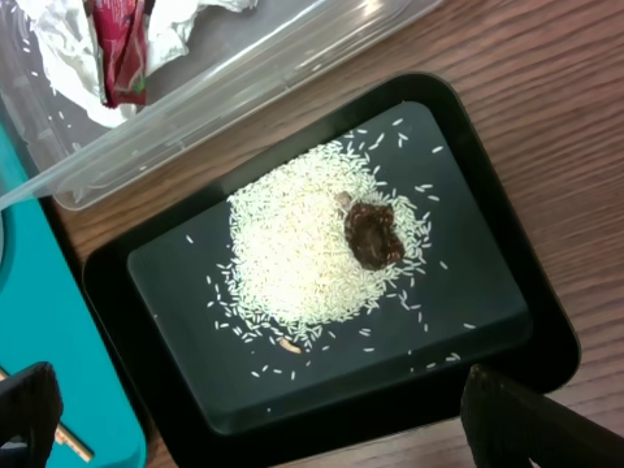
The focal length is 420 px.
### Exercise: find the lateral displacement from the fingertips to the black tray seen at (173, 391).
2.7in left

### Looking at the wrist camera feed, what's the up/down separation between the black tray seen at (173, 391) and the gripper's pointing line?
7.2in down

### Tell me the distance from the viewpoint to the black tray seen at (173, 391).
13.1in

